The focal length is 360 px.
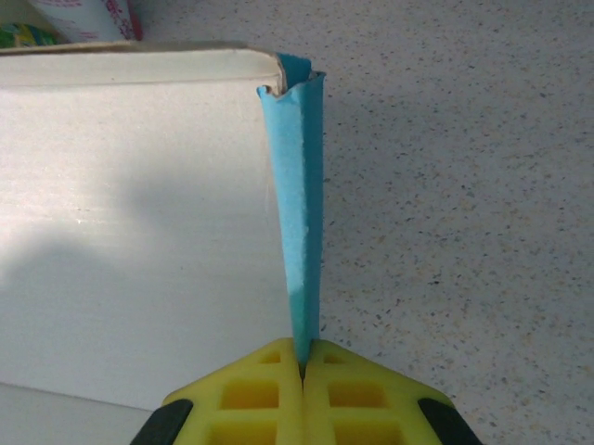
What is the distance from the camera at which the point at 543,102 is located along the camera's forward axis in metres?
0.274

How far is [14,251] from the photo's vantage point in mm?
122

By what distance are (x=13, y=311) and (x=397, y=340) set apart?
191mm

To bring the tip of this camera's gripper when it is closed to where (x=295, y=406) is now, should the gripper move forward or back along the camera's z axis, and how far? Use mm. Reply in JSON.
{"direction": "back", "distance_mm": 32}

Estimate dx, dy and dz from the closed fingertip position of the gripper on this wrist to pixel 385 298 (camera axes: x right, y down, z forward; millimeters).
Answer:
(54, 11, 137)

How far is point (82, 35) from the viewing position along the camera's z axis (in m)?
0.296

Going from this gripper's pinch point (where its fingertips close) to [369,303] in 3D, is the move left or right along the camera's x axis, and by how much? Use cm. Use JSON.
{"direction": "right", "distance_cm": 4.4}

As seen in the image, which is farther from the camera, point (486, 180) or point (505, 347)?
point (486, 180)

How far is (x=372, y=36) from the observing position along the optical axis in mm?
316

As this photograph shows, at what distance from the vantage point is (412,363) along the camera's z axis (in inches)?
8.42

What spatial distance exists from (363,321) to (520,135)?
7.09 inches

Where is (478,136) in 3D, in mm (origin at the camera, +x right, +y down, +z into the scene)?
(134, -67, 268)

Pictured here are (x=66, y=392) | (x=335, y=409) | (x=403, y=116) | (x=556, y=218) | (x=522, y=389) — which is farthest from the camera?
(x=403, y=116)

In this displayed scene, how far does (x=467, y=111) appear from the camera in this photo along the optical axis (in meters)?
0.277

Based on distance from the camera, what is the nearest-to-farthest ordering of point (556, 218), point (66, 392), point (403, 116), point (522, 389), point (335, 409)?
point (335, 409), point (66, 392), point (522, 389), point (556, 218), point (403, 116)

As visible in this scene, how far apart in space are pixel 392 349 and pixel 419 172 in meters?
0.125

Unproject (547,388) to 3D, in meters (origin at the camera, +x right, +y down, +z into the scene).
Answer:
(0.140, 0.092, 0.202)

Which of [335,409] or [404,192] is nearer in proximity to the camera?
[335,409]

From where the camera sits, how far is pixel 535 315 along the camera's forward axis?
0.217 metres

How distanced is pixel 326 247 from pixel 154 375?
139mm

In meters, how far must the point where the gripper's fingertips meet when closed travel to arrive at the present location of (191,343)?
0.047

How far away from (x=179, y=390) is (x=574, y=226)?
266 mm

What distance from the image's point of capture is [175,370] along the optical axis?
130 mm

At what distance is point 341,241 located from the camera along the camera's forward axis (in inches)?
9.71

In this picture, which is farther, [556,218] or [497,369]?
[556,218]

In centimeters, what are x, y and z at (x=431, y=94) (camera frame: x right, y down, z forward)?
(10.5, -10.5, 28.6)

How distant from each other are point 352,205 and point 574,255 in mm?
145
